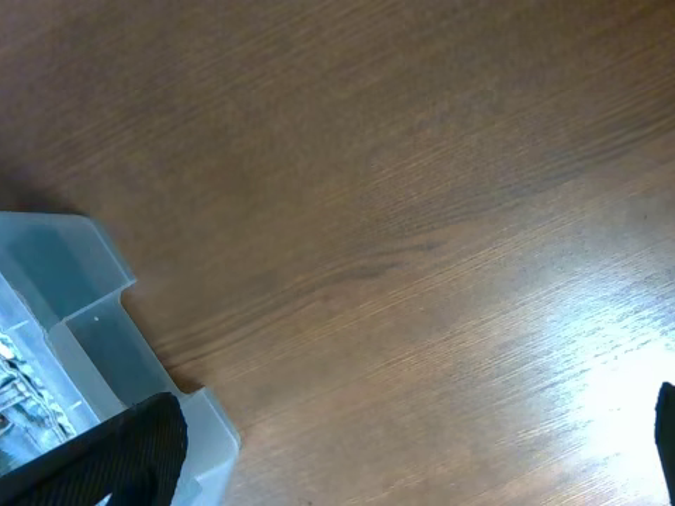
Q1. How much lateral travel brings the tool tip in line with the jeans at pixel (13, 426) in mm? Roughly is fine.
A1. left 242

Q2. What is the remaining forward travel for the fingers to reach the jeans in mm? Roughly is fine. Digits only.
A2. 137

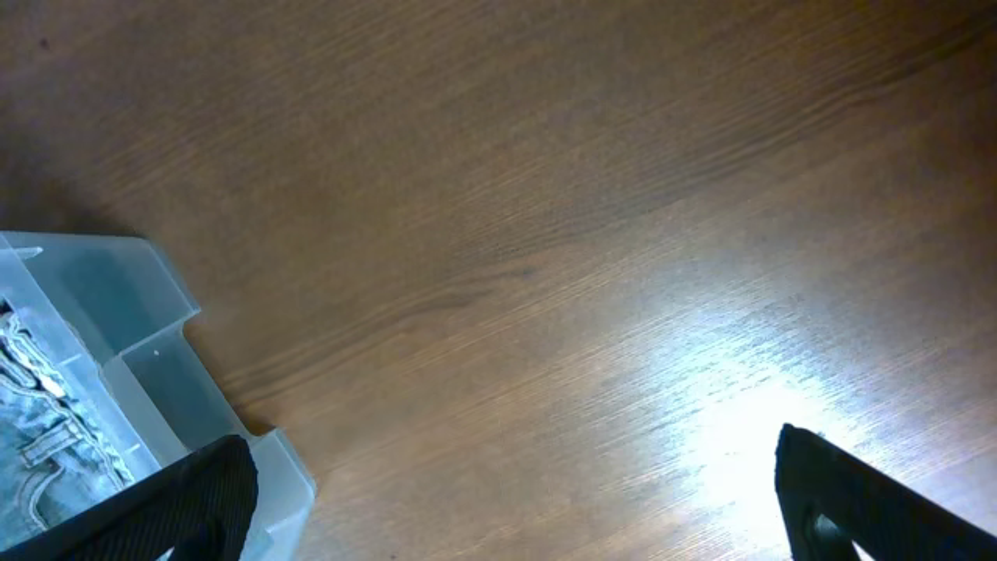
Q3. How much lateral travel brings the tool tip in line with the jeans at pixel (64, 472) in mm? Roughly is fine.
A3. left 242

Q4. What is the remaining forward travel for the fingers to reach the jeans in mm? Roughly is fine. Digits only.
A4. 137

